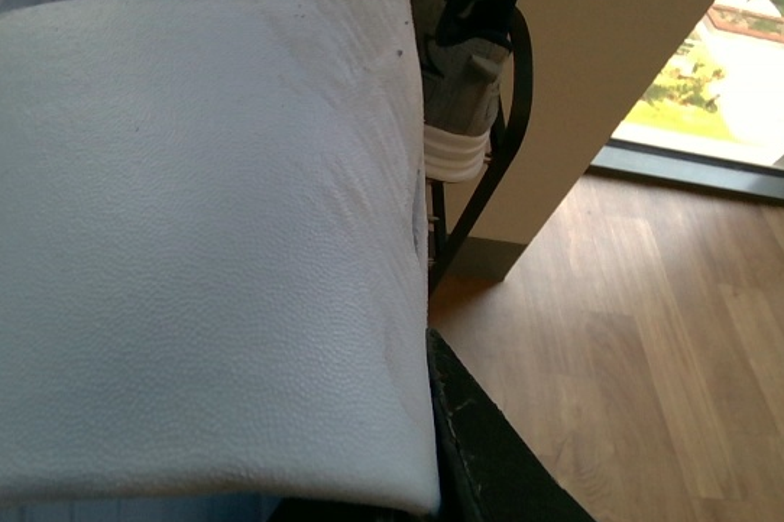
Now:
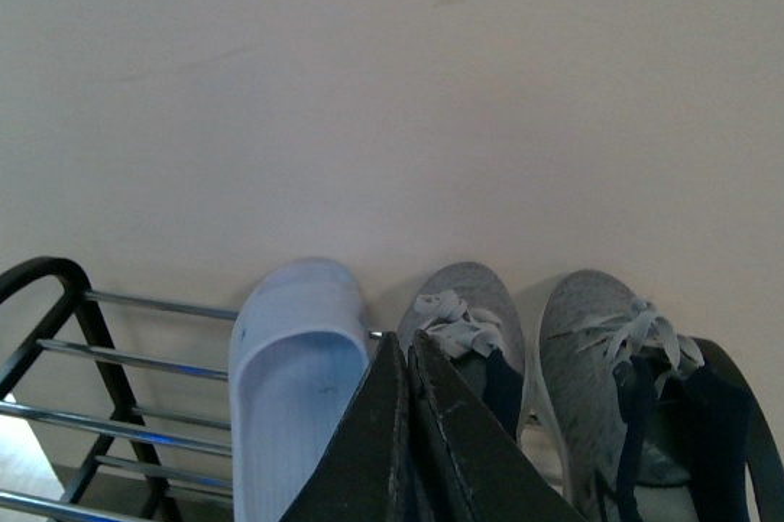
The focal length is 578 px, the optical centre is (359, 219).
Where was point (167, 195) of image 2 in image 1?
out of view
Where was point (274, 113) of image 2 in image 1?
out of view
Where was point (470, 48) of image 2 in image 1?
out of view
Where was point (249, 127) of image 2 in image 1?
out of view
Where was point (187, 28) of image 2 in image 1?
out of view
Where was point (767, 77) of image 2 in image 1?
out of view
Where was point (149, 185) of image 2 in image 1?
out of view
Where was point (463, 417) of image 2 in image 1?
on the gripper
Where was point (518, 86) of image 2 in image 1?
out of view
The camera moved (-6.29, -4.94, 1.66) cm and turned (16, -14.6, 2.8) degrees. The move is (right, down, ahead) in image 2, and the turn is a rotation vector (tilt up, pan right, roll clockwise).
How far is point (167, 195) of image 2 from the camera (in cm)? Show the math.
Same point in image 1: out of view, so can't triangulate
Depth: about 47.7 cm
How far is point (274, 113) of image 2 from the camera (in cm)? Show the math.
Same point in image 1: out of view, so can't triangulate
Depth: about 41.9 cm
